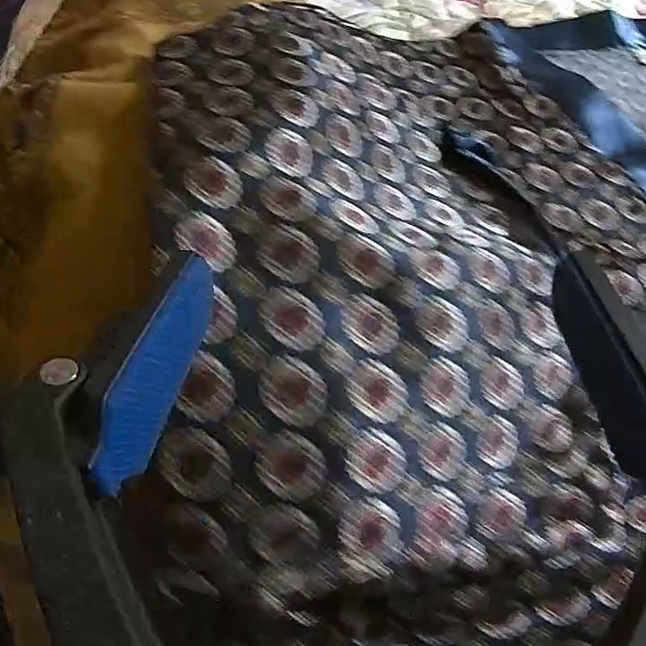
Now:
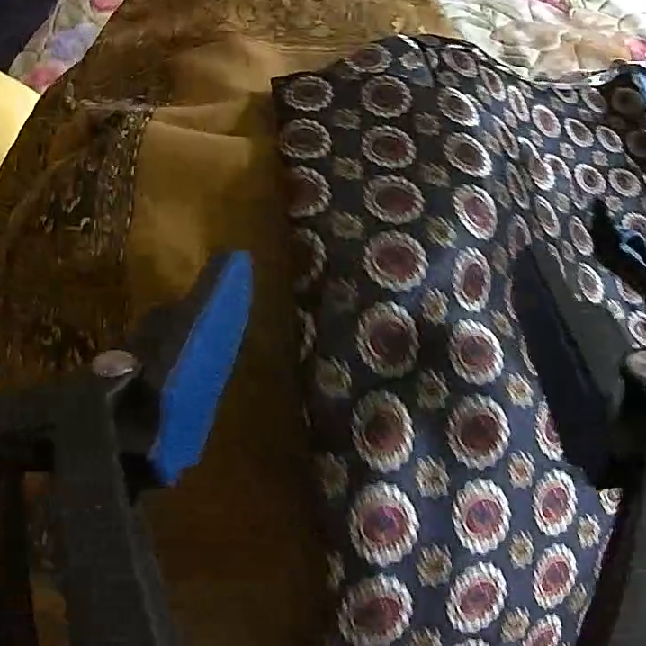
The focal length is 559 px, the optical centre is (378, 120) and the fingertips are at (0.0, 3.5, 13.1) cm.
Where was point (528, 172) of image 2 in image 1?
[363, 93]
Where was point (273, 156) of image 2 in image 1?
[149, 91]
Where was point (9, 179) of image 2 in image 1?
out of view
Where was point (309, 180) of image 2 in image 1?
[170, 96]
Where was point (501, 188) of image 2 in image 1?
[327, 98]
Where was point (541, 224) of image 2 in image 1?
[371, 130]
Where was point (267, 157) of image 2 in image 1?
[145, 92]
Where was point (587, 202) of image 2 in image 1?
[434, 123]
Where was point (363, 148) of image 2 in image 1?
[212, 74]
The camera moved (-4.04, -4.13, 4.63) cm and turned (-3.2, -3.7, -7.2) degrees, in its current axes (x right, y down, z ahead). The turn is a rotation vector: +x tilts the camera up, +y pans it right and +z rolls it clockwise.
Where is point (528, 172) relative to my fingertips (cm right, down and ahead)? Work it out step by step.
Same point in image 1: (363, 93)
Lens distortion: small
Corrected for the turn = (363, 93) rotated by (3.2, 3.7, 7.2) degrees = (405, 62)
Disparity in x = 405 - 528 = -123 px
Pixels from centre = 405 - 378 = 27 px
Depth = (focal length · move right - pixels from centre · move ahead) / disparity = (559 · (-4.04) - 27 · 4.63) / (-123) = (-2258.36 - 125.01) / (-123) = -2383.37 / (-123) = 19.4 cm
Right of the camera = (x - centre x) · depth / focal length = (528 - 378) · 19.4 / 559 = 5.2 cm
Down from the camera = (y - centre y) · depth / focal length = (172 - 120) · 19.4 / 559 = 1.8 cm
From the fingertips = (right, down, depth) - fingertips = (5.2, 1.8, 19.4) - (0.0, 3.5, 13.1) = (5.2, -1.7, 6.3) cm
Would the fingertips close on that exact spot? no
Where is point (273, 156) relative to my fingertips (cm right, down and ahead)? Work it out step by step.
Same point in image 1: (149, 91)
Lens distortion: large, but it has little effect on this depth
Corrected for the turn = (149, 91) rotated by (3.2, 3.7, 7.2) degrees = (196, 35)
Disparity in y = 35 - 156 = -121 px
Pixels from centre = 35 - 120 = -85 px
Depth = (focal length · move down - pixels from centre · move ahead) / disparity = (559 · (-4.13) - (-85) · 4.63) / (-121) = (-2308.67 - (-393.55)) / (-121) = -1915.12 / (-121) = 15.8 cm
Right of the camera = (x - centre x) · depth / focal length = (273 - 378) · 15.8 / 559 = -3.0 cm
Down from the camera = (y - centre y) · depth / focal length = (156 - 120) · 15.8 / 559 = 1.0 cm
From the fingertips = (right, down, depth) - fingertips = (-3.0, 1.0, 15.8) - (0.0, 3.5, 13.1) = (-3.0, -2.5, 2.7) cm
Would the fingertips close on that exact spot? no
